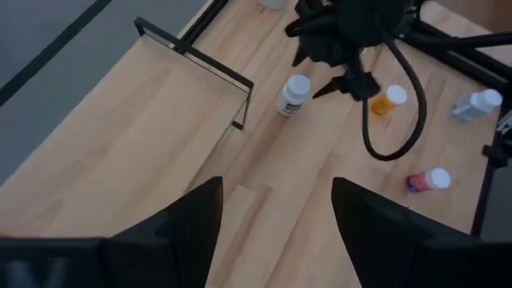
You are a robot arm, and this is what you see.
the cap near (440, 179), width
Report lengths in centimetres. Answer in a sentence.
The width across the cap near (440, 179) works out to 3.9 cm.

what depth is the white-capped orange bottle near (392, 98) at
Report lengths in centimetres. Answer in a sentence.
From where the picture was taken, the white-capped orange bottle near (392, 98) is about 53.4 cm away.

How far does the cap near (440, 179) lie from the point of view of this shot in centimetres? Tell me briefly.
The camera depth at the cap near (440, 179) is 47.8 cm.

